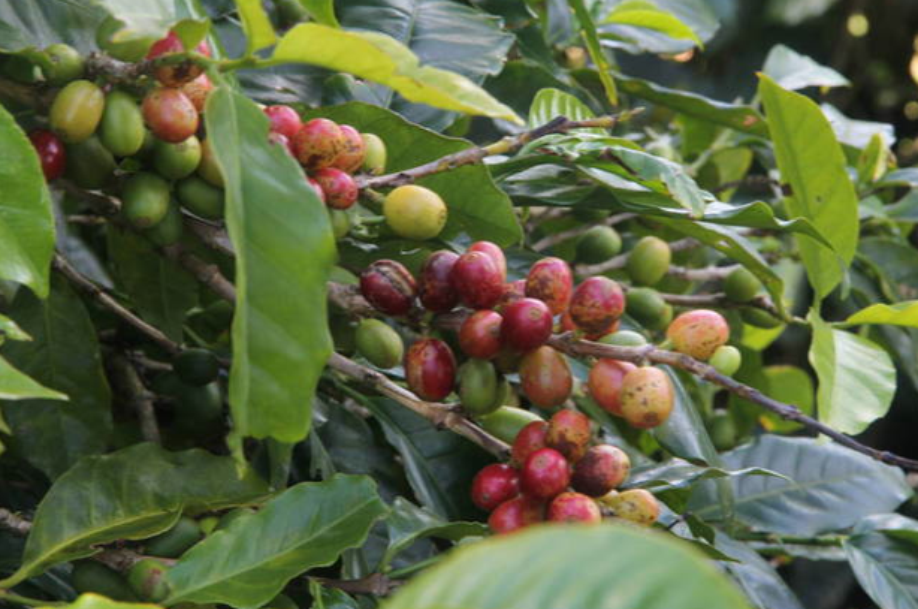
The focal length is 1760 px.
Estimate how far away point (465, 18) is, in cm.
62.5
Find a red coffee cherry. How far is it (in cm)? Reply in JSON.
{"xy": [431, 368], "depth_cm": 47.2}
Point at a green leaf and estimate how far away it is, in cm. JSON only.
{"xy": [271, 273], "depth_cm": 40.7}
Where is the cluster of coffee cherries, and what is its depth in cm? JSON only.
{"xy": [559, 479], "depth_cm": 45.7}
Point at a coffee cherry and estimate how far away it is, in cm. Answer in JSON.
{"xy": [76, 111], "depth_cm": 44.2}
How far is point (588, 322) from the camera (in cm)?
47.4
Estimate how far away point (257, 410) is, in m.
0.402
